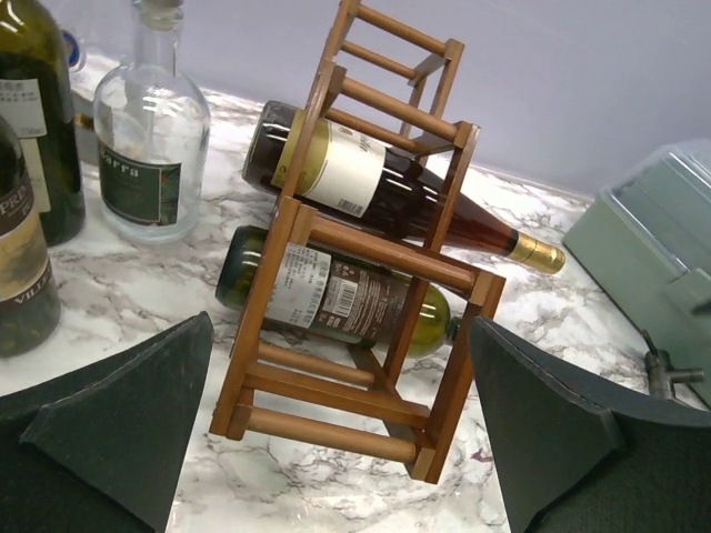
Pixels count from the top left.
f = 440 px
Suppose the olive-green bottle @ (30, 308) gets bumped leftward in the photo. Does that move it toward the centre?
no
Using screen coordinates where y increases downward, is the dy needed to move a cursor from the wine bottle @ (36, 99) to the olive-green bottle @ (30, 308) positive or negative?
positive
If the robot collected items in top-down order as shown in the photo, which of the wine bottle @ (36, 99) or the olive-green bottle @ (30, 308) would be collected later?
the olive-green bottle
